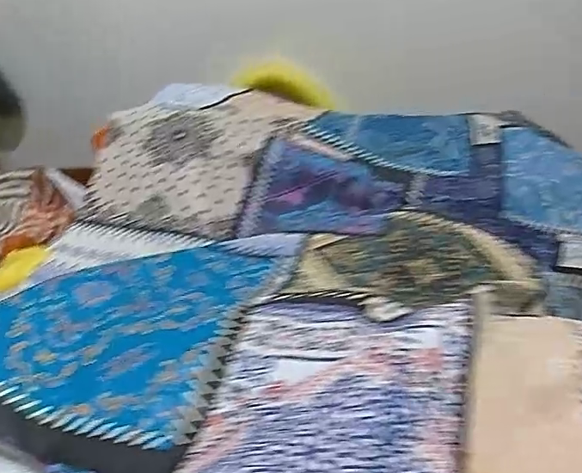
Question: The surface at <460, 387> and the surface at <194, 91>: which one is nearer to the camera?
Answer: surface at <460, 387>

Question: The surface at <342, 81> vs the surface at <474, 454>: is the first one farther from the camera? True or false?
Answer: true

Question: Where along the depth axis is the surface at <364, 392>, counting from the camera? (Unit: cm)
Answer: 26.8

